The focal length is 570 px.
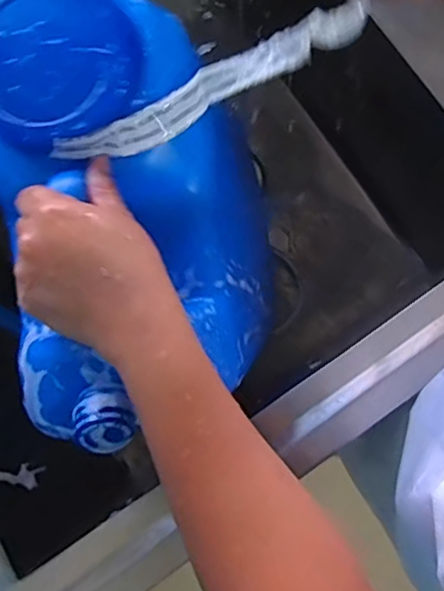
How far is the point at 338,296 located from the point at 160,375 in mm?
577

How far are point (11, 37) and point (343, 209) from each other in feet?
1.944

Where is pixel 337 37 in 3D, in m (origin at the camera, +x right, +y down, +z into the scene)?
(0.095, -0.214, 0.437)

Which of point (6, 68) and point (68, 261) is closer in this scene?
point (68, 261)

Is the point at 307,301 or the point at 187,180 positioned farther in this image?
the point at 307,301

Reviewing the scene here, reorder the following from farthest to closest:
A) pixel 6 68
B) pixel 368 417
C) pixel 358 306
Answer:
pixel 358 306 > pixel 368 417 > pixel 6 68

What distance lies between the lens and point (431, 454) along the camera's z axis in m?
0.414

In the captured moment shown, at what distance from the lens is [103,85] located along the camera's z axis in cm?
36.5

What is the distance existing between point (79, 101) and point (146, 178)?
0.071 metres

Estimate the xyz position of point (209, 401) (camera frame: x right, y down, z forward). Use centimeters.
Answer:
(-0.6, 5.7, 33.4)

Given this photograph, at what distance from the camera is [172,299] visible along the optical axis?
348 millimetres

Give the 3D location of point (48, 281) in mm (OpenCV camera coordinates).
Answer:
(-100, -11, 344)

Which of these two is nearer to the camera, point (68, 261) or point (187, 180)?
point (68, 261)

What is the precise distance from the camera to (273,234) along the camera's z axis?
872 mm

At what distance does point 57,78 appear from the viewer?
37.0 centimetres

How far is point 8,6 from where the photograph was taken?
36.9 centimetres

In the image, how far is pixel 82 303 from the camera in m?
0.342

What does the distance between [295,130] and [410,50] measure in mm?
357

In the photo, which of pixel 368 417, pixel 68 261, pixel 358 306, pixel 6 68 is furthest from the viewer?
pixel 358 306

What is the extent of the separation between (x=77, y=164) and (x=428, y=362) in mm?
325

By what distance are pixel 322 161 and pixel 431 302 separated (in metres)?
0.429

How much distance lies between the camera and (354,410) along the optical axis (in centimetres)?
48.4

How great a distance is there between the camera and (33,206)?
0.354 meters
